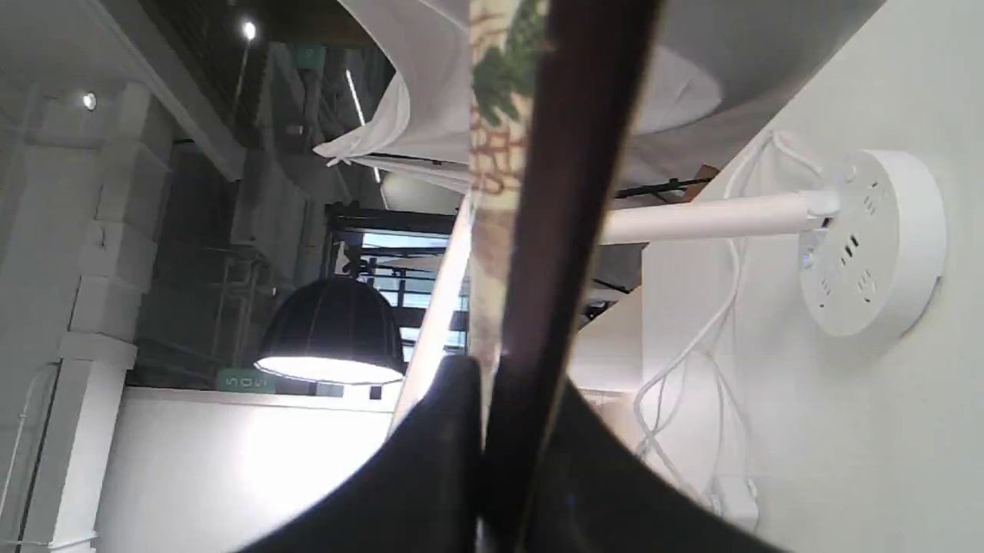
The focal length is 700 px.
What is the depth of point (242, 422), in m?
3.938
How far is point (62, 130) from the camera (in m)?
4.259
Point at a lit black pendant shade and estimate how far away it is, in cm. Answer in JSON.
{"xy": [330, 331], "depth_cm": 355.7}
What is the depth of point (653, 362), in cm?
112.0
